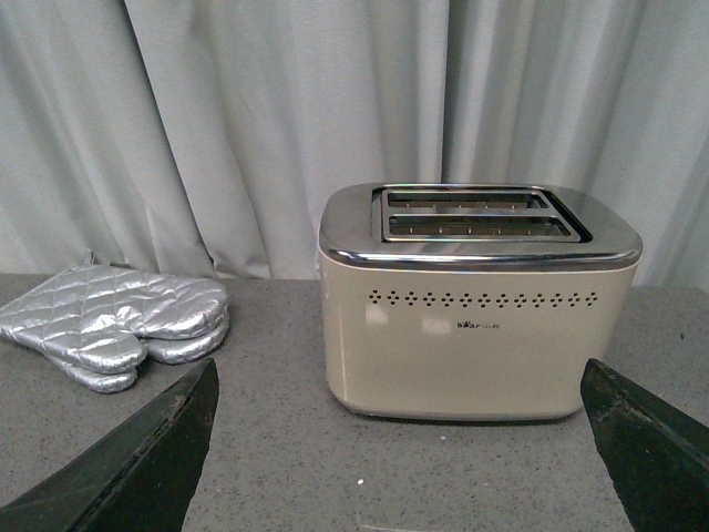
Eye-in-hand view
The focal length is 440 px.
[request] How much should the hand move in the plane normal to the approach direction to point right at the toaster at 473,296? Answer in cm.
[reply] It's 8 cm right and 11 cm down in the gripper's frame.
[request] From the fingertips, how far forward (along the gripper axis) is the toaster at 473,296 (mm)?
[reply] Looks like 199 mm.
